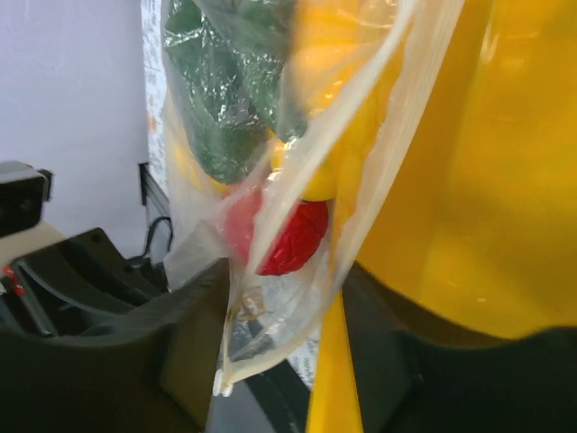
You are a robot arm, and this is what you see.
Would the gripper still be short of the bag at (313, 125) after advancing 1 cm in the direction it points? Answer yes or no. yes
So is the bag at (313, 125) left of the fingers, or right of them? Easy: right.
